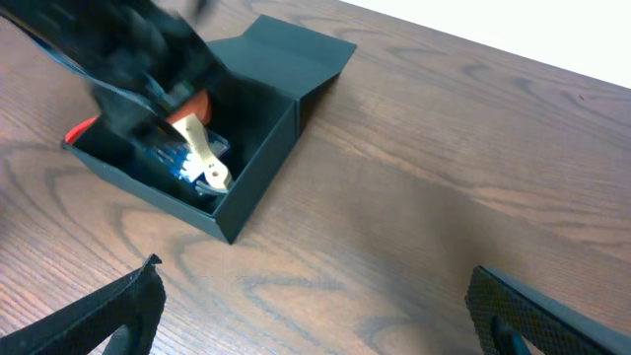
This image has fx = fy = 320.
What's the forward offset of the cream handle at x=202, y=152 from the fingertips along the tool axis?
29.9 cm ahead.
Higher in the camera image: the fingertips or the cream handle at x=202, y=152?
The cream handle at x=202, y=152 is higher in the camera image.
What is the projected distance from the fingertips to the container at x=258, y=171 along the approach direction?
Estimated 27.1 cm.
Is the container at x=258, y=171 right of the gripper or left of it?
Confirmed: left.
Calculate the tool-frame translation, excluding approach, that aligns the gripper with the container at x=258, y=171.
Shift 6.5 cm to the left and 7.9 cm down.
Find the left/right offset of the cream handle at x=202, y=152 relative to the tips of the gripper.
Around 13.8 cm to the left.
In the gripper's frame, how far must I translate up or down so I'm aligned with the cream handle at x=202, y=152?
Move the gripper 6.6 cm down.
